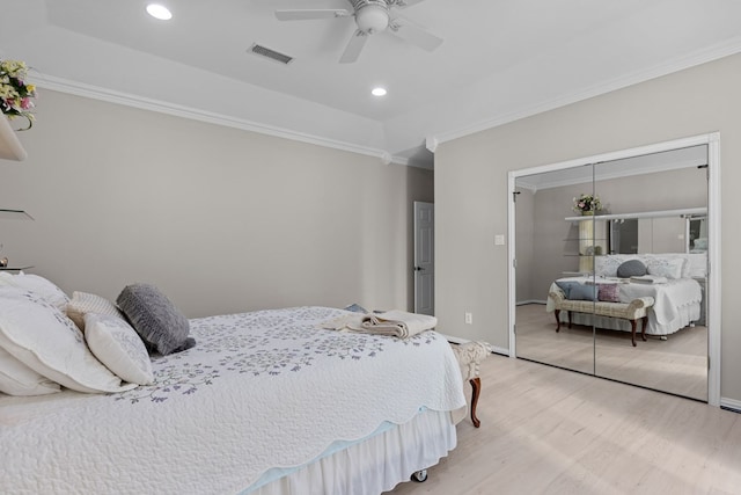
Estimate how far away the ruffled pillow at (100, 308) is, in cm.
164.6
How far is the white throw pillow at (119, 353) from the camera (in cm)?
130.2
